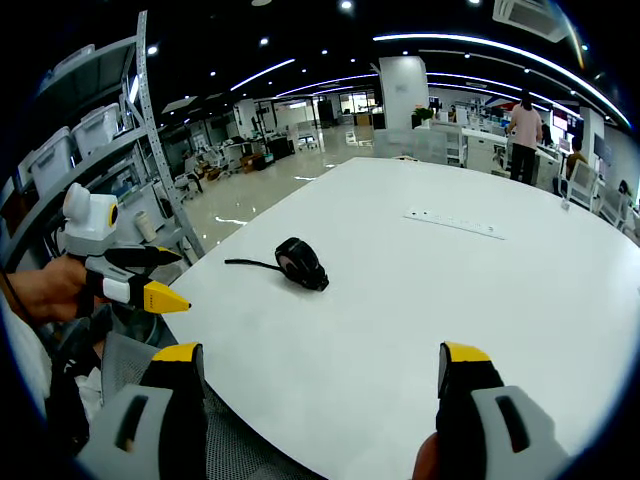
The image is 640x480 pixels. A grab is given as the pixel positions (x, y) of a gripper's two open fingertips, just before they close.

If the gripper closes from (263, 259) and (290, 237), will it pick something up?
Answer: No

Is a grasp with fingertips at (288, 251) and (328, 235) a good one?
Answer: No

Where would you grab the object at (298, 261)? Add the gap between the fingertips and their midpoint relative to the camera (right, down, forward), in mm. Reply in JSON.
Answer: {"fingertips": [[277, 270], [320, 249]], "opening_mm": 90, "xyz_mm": [-45, 24, 383]}

